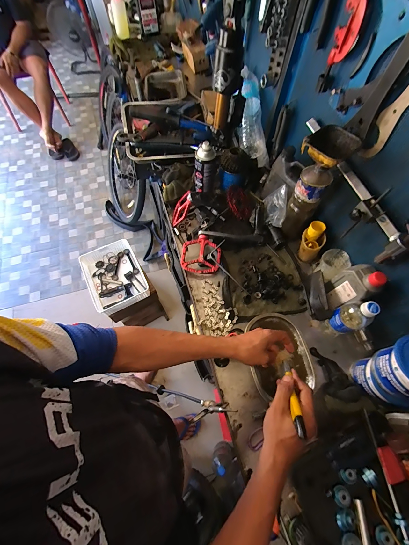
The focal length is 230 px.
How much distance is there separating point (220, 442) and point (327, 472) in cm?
88.2

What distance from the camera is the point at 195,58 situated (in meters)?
1.119

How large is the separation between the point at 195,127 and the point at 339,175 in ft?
1.790

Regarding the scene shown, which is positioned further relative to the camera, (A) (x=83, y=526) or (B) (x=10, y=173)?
(B) (x=10, y=173)

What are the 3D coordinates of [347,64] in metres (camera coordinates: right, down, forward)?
(0.303, -0.438, 0.492)

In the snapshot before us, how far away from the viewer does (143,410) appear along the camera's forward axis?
51.0 centimetres

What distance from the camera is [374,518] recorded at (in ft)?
1.363

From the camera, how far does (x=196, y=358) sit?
0.442 m

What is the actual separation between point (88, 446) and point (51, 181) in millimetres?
2401

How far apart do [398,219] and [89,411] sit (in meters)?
0.631

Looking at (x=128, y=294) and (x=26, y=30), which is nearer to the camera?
(x=128, y=294)

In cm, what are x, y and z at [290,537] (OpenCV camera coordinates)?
(16.9, 52.2, 44.2)

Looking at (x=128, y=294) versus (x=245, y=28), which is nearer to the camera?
(x=245, y=28)

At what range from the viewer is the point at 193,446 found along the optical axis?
118.0cm

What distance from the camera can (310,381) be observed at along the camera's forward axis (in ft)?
1.818

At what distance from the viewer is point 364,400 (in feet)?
1.647

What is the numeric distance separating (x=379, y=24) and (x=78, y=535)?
2.613ft

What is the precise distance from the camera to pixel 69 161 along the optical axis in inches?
84.89

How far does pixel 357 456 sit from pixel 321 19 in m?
0.927

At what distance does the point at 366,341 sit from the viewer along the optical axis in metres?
0.590

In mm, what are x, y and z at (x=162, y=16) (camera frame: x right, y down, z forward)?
(-248, -1503, 1384)

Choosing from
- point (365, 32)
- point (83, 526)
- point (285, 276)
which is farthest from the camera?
point (285, 276)

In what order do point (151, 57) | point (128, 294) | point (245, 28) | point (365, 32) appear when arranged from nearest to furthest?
point (365, 32) < point (245, 28) < point (128, 294) < point (151, 57)
